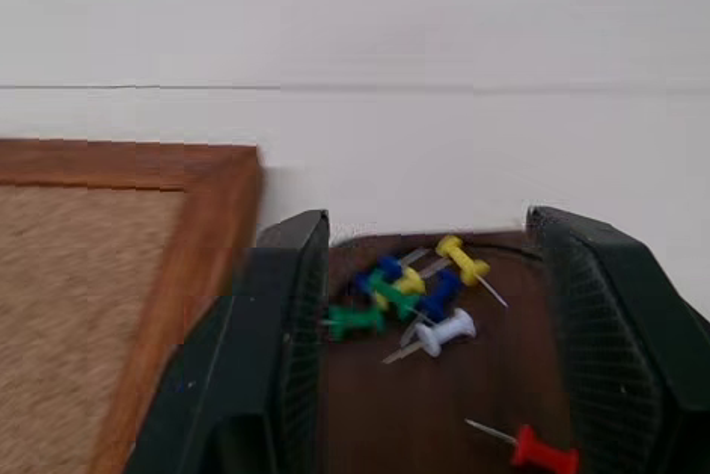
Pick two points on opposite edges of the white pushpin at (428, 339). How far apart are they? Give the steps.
Real size ≈ 2.4 cm
Opposite edges: (387, 356), (474, 321)
Size in pixels = √((474 − 387)² + (356 − 321)²) = 94 px
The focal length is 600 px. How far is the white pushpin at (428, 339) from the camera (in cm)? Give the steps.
Depth = focal length × real size ÷ size in pixels = 600 × 2.4 ÷ 94 = 15.3 cm
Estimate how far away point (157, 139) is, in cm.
20.8
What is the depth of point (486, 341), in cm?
15.0
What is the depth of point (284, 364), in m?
0.06
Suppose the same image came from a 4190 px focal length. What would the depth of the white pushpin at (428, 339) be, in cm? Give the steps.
Depth = focal length × real size ÷ size in pixels = 4190 × 2.4 ÷ 94 = 107.0 cm
